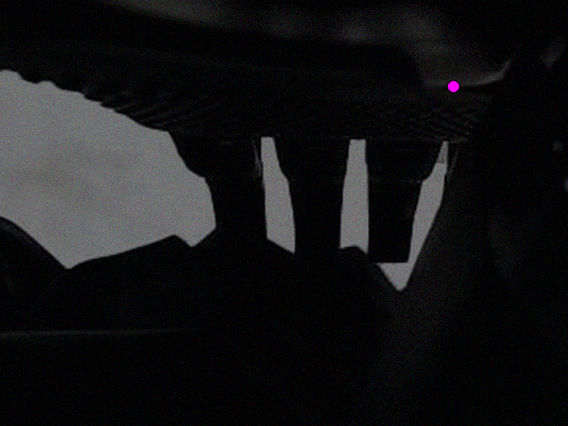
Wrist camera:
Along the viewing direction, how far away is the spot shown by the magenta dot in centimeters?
around 7.1 centimetres
